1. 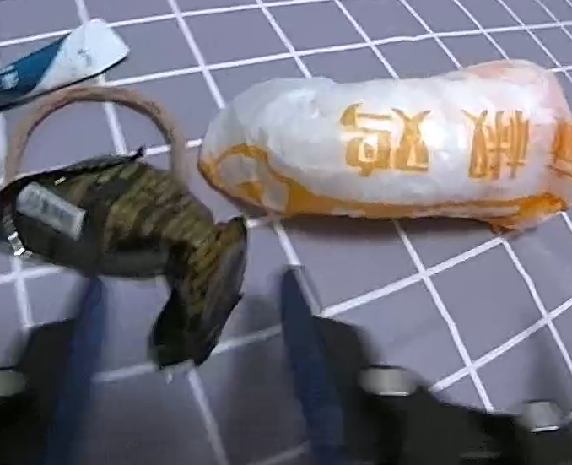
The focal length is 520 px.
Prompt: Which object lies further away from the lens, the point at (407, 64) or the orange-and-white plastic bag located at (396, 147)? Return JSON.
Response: {"result": "point at (407, 64)"}

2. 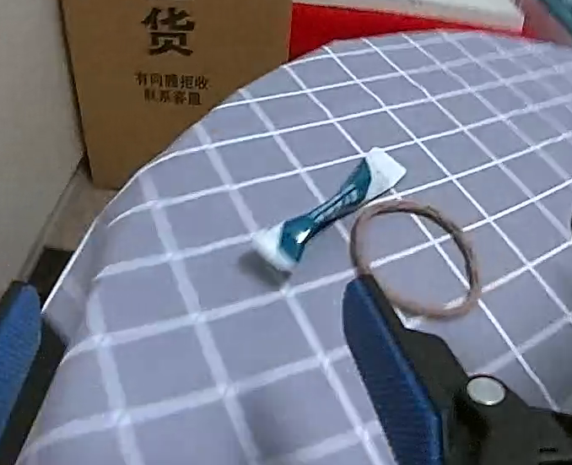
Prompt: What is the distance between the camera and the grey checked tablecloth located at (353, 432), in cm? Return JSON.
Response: {"result_cm": 17.7}

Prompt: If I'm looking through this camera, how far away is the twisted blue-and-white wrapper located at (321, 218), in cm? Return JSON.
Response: {"result_cm": 22.6}

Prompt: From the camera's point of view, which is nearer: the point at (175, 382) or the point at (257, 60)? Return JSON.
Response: {"result": "point at (175, 382)"}

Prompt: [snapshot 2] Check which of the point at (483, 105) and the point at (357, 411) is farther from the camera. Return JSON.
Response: {"result": "point at (483, 105)"}

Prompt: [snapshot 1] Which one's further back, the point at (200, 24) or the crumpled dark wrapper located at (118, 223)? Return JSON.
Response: {"result": "point at (200, 24)"}

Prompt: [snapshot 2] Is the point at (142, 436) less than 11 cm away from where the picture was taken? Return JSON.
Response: {"result": false}

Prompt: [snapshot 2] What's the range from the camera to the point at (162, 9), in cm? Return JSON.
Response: {"result_cm": 89.0}

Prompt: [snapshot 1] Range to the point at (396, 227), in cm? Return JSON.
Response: {"result_cm": 16.9}

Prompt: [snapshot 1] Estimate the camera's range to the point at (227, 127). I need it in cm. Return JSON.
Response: {"result_cm": 15.1}

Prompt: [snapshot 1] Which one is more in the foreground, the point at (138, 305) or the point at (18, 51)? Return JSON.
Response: {"result": "point at (138, 305)"}

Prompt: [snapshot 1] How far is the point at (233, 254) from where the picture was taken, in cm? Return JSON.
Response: {"result_cm": 12.8}

